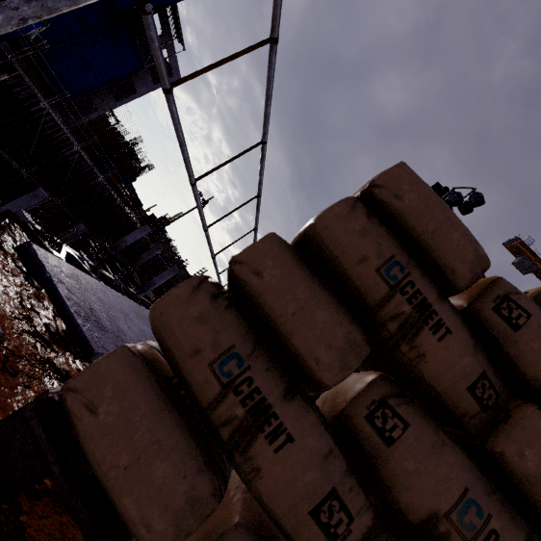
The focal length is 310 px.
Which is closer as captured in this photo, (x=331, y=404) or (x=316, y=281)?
(x=316, y=281)

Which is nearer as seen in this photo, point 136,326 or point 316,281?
point 316,281

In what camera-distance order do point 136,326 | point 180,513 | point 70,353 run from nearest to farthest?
point 180,513 → point 70,353 → point 136,326

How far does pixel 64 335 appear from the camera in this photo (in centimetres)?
122

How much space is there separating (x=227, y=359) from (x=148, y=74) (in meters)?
34.9

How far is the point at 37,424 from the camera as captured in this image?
61 cm

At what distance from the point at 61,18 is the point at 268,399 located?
93.0 ft

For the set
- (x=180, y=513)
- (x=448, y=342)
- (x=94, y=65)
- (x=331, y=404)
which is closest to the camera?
(x=180, y=513)

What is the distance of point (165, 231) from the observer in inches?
1919

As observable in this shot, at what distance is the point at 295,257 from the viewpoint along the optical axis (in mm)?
719

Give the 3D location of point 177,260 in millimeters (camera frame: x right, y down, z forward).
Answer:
(-16942, -1928, 56261)

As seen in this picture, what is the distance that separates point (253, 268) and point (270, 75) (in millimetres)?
1117

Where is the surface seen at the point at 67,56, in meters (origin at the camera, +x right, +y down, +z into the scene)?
(-14.36, -15.21, 21.19)

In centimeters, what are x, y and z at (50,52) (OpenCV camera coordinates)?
(-1498, -1488, 2036)

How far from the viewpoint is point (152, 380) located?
2.03ft

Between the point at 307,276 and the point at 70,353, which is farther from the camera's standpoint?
the point at 70,353

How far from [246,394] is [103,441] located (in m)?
0.27

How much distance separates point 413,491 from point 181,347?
53 cm

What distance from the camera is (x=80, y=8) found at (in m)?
19.4

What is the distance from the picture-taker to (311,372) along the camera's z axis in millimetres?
636

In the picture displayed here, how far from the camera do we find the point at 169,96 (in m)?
1.13

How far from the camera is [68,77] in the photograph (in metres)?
22.4

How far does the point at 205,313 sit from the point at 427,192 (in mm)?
624
